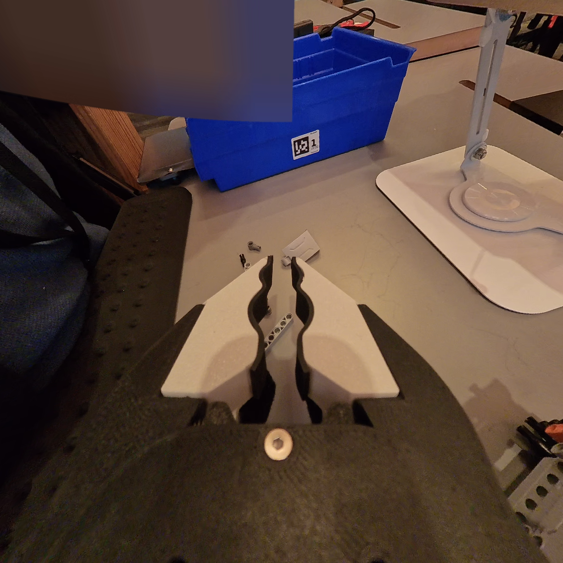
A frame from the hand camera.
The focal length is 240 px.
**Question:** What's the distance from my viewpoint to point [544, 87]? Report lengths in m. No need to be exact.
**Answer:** 0.39

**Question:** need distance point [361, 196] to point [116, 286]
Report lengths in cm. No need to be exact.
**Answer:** 30

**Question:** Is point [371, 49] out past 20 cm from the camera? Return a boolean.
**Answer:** true

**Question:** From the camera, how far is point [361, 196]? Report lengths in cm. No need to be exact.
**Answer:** 30

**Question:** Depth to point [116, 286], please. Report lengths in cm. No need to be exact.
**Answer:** 24

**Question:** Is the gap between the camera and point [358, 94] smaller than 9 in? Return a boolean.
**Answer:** false

